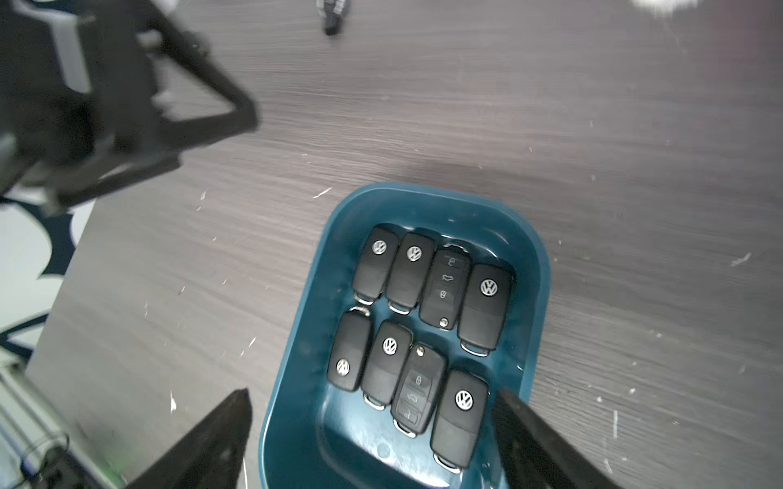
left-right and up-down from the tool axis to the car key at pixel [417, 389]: Right 28 millimeters, down 107 millimeters.
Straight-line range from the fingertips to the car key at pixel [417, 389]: 141 millimeters.
